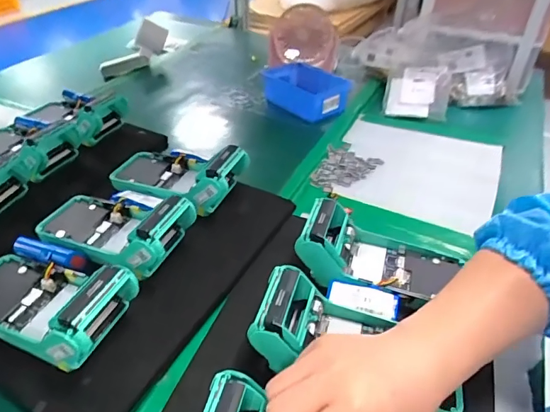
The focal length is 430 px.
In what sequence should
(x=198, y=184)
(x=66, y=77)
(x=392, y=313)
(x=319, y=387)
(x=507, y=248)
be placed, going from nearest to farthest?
1. (x=319, y=387)
2. (x=507, y=248)
3. (x=392, y=313)
4. (x=198, y=184)
5. (x=66, y=77)

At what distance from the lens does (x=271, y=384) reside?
283 mm

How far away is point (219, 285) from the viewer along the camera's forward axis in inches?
17.64

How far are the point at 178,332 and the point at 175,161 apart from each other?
0.802ft

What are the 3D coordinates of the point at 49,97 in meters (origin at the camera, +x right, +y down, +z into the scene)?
(-0.810, -0.390, 1.482)

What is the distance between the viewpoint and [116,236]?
0.460m

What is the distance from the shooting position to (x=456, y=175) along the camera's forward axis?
64.2 centimetres

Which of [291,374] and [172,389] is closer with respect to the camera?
[291,374]

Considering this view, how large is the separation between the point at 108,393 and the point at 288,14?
727 mm

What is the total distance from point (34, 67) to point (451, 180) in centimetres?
137.2

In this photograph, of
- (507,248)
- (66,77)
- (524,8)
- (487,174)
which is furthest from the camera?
(66,77)

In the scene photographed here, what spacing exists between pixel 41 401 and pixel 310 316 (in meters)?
0.228

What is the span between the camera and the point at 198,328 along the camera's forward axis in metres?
0.411

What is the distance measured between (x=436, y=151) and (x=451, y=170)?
0.041 metres

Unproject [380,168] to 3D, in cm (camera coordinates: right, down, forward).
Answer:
(15.6, -5.5, 63.9)

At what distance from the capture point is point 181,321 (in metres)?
0.409

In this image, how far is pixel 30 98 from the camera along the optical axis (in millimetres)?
1475

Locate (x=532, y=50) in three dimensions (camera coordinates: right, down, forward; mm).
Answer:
(483, -293, 831)

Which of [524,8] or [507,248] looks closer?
[507,248]

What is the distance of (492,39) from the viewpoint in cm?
82.0

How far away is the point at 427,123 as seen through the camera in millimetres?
762

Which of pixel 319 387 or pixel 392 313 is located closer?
pixel 319 387
